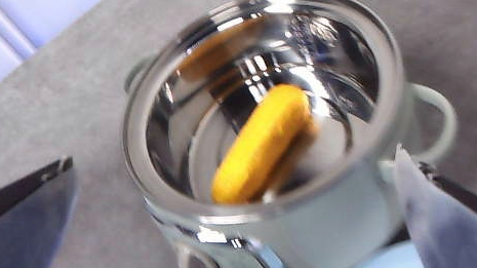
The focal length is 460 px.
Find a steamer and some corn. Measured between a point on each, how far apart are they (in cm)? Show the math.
Steamer: pixel (315, 236), depth: about 31.9 cm
Corn: pixel (262, 142), depth: about 40.1 cm
Gap in the image plane: about 6.3 cm
Depth gap = 40.1 - 31.9 = 8.2 cm
Distance = sqrt(gap in the image plane^2 + depth gap^2) = sqrt(6.3^2 + 8.2^2) = 10.3 cm
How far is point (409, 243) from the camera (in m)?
0.359
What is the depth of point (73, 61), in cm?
74.9
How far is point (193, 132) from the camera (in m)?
0.460
